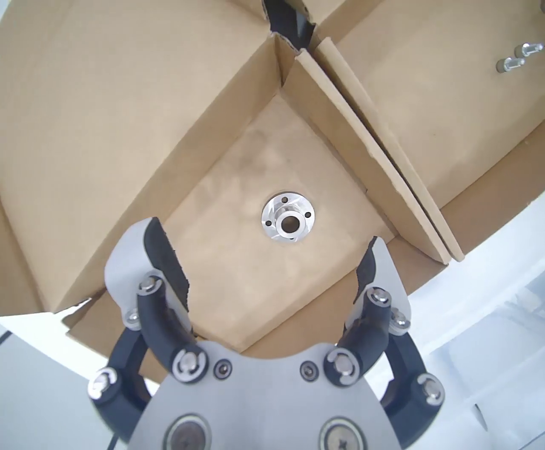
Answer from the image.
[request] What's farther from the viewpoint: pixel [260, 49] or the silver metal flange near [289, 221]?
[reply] silver metal flange near [289, 221]
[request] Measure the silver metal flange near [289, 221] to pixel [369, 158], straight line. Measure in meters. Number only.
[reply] 0.092
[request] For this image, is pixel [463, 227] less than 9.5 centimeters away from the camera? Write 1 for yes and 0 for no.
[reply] 0
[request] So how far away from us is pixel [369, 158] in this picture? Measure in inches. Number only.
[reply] 5.7
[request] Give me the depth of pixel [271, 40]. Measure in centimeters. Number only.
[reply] 11.5
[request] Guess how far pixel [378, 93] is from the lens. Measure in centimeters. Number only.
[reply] 17.7
